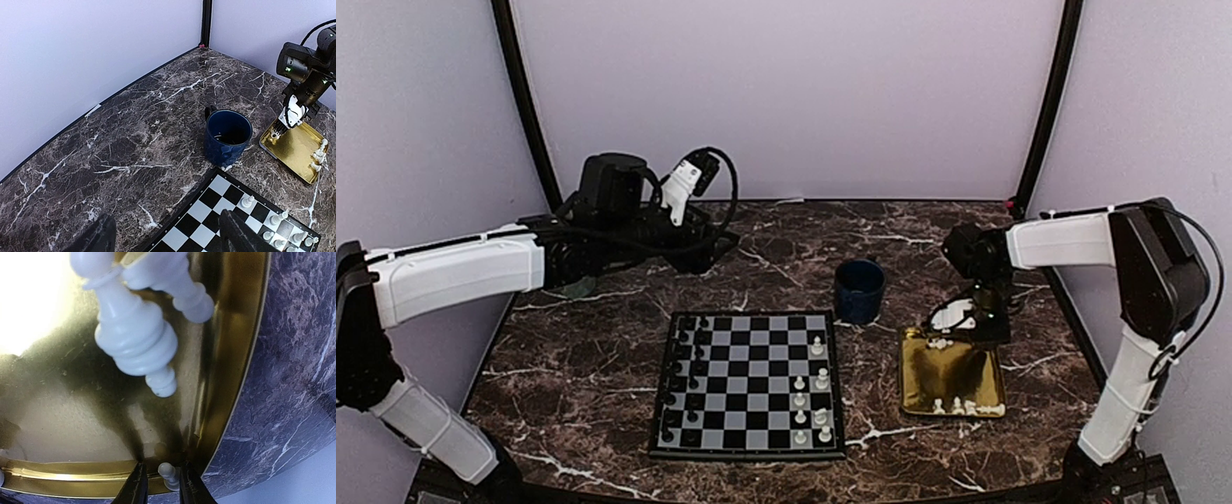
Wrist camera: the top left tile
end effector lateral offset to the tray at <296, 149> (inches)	12.8 right
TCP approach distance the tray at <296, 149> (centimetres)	24.6
